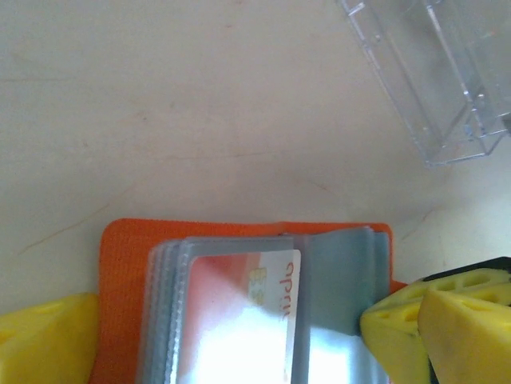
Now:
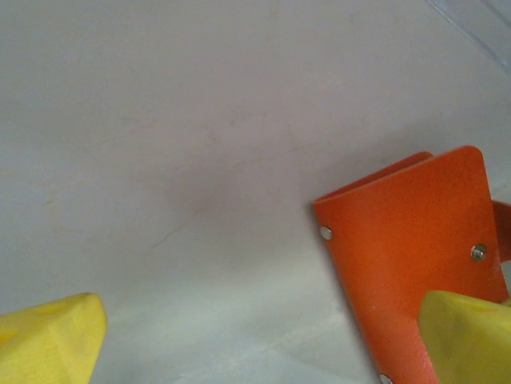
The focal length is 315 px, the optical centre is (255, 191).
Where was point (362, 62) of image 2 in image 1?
[317, 83]
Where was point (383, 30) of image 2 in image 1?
[339, 59]
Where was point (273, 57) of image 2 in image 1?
[232, 47]
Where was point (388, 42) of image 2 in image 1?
[341, 71]
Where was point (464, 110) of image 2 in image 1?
[393, 154]
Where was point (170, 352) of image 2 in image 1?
out of view
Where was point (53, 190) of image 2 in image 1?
out of view
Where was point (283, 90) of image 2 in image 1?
[237, 86]
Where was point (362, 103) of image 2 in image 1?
[313, 124]
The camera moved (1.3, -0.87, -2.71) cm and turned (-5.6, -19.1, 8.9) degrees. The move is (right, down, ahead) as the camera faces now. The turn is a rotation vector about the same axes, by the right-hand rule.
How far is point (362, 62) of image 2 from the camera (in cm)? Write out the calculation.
In image 1: (317, 83)
Lens distortion: small
With the camera's turn undone = (317, 83) rotated by (5.6, 19.1, -8.9) degrees = (419, 12)
Disparity in x = 419 - 362 = 57 px
Pixels from centre = 419 - 255 = 164 px
Depth = (focal length * move right - pixels from centre * move ahead) / disparity = (315 * 1.3 - 164 * (-2.71)) / 57 = (409.5 - (-444.44)) / 57 = 853.94 / 57 = 15.0 cm
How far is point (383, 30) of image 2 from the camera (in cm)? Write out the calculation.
In image 1: (339, 59)
Lens distortion: small
With the camera's turn undone = (339, 59) rotated by (5.6, 19.1, -8.9) degrees = (445, -27)
Disparity in x = 445 - 383 = 62 px
Pixels from centre = 445 - 255 = 190 px
Depth = (focal length * move right - pixels from centre * move ahead) / disparity = (315 * 1.3 - 190 * (-2.71)) / 62 = (409.5 - (-514.9)) / 62 = 924.4 / 62 = 14.9 cm
